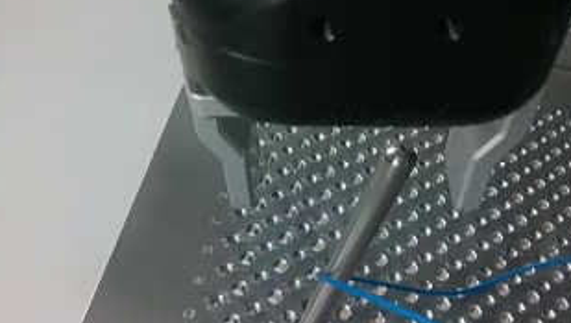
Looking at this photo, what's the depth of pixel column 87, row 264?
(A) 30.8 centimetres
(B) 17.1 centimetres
(A)

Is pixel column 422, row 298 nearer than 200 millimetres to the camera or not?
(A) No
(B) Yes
(A)

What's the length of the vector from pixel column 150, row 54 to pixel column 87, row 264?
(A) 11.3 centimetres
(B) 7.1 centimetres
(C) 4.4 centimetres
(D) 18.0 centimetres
(D)

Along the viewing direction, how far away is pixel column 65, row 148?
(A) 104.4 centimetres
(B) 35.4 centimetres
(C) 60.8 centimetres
(B)

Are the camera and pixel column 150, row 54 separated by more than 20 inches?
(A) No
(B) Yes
(A)

